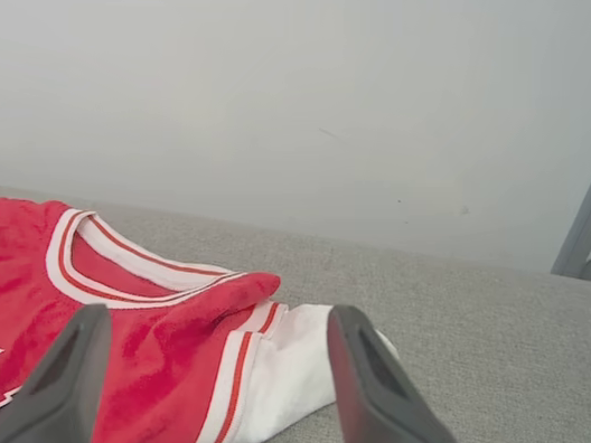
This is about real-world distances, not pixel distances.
**The spot at pixel (48, 48) to the spot at pixel (489, 199), how far? Roughly is fine.**
45 cm

**Work out how far the spot at pixel (388, 65) is from the camera's viewpoint. Roughly is fine.**
49 cm

**Which has the larger depth value, the spot at pixel (48, 48) or the spot at pixel (356, 380)?**
The spot at pixel (48, 48)

**Depth estimate for the spot at pixel (467, 191), please. Roughly is fine.**
55 cm

